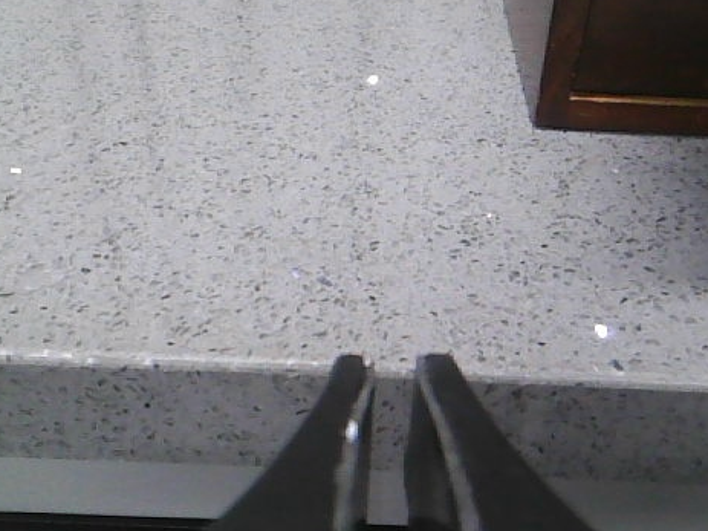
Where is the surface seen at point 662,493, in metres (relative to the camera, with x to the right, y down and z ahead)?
(0.083, 0.061, 0.206)

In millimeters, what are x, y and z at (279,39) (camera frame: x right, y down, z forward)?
(-35, -106, 349)

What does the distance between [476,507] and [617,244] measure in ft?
0.557

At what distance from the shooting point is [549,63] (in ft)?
0.863

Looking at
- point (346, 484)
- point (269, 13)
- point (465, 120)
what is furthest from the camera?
point (269, 13)

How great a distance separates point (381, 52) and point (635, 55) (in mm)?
120

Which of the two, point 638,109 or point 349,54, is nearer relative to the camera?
point 638,109

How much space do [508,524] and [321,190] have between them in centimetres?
18.7

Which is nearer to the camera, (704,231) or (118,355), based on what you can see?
(118,355)

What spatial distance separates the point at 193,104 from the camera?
29.8 cm

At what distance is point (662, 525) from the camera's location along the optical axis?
0.705ft

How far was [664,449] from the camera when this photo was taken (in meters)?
0.196

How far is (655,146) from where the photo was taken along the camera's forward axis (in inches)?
10.64

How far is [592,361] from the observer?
19.3cm

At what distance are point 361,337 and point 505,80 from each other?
163 millimetres

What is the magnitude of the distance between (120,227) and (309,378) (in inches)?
3.35

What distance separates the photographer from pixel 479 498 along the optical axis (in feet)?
0.253

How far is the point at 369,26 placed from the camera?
1.187 ft

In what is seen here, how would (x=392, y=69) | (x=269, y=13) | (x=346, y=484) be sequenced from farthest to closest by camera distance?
1. (x=269, y=13)
2. (x=392, y=69)
3. (x=346, y=484)

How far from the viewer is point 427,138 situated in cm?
27.7

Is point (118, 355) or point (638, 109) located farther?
point (638, 109)

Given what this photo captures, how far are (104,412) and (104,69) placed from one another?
17.4cm

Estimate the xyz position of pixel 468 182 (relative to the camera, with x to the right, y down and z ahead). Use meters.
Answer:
(0.039, -0.028, 0.254)
